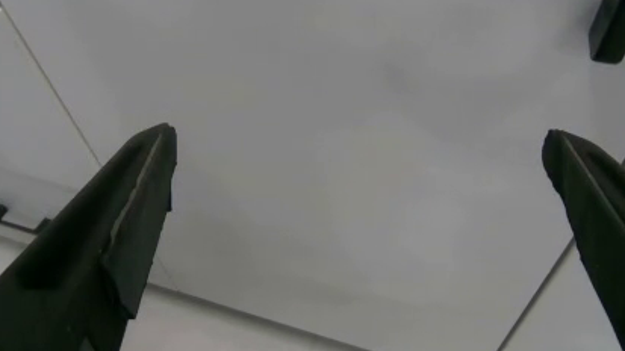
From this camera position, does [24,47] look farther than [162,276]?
No

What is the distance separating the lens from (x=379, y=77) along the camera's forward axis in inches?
11.37

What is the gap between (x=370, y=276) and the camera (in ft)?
1.558

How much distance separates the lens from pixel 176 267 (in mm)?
606

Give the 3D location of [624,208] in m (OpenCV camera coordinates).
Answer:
(0.060, 0.006, 0.093)

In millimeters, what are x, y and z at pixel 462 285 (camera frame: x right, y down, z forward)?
(133, 97, 439)

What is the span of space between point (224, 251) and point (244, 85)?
250 mm

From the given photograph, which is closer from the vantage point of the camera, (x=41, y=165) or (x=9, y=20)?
(x=9, y=20)

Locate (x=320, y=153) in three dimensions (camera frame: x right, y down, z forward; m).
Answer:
(0.005, -0.016, 0.357)

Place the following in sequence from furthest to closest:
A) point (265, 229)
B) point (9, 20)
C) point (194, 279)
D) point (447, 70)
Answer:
point (194, 279)
point (265, 229)
point (9, 20)
point (447, 70)

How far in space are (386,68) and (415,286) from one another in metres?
0.252

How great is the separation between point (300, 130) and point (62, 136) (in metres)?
0.245

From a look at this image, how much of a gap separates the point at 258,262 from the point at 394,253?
0.160 metres

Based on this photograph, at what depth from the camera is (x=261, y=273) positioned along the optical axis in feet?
1.781

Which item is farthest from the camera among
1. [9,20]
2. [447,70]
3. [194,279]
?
[194,279]

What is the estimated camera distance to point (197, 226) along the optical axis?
0.506 metres

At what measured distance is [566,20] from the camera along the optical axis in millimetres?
227

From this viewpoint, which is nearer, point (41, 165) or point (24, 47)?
point (24, 47)

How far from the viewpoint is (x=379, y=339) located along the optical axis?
1.929 ft

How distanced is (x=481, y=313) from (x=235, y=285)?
0.280 meters

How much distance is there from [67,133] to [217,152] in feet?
0.515

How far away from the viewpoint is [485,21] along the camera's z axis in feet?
0.791

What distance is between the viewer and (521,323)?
461 mm
